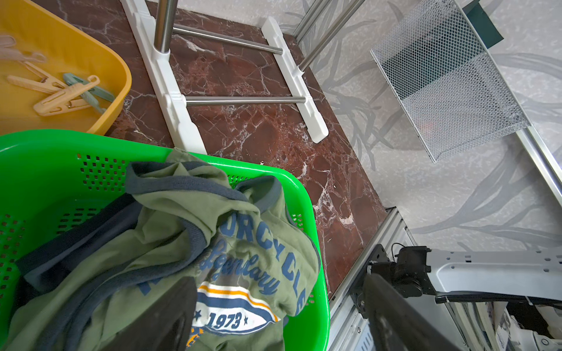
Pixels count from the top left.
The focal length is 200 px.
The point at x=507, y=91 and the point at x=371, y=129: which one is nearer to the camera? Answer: the point at x=507, y=91
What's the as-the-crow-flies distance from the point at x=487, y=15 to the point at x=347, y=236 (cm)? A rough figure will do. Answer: 58 centimeters
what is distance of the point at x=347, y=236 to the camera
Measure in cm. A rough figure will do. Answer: 52 centimeters
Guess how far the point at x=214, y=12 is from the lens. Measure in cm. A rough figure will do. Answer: 53 centimeters
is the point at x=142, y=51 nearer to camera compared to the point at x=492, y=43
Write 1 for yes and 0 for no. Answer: 1
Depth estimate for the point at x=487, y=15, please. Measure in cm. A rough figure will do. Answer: 45 centimeters
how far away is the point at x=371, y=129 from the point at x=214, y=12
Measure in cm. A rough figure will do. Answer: 60 centimeters
